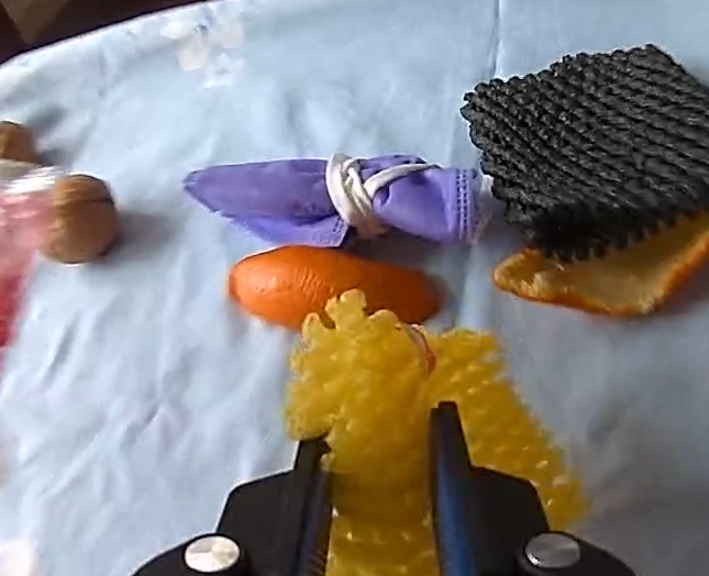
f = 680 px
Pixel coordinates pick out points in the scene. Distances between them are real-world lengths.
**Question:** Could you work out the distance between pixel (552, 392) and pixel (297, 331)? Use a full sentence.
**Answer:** Pixel (297, 331) lies at a distance from pixel (552, 392) of about 8.3 cm.

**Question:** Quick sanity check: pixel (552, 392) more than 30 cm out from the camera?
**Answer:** no

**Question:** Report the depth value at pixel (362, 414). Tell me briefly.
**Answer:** The range from the camera to pixel (362, 414) is 11.2 cm.

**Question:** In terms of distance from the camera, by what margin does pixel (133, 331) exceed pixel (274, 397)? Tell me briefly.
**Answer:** The range offset of pixel (133, 331) beyond pixel (274, 397) is 3.4 cm.

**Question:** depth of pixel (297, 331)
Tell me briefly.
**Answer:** Pixel (297, 331) lies at roughly 21.6 cm from the camera.

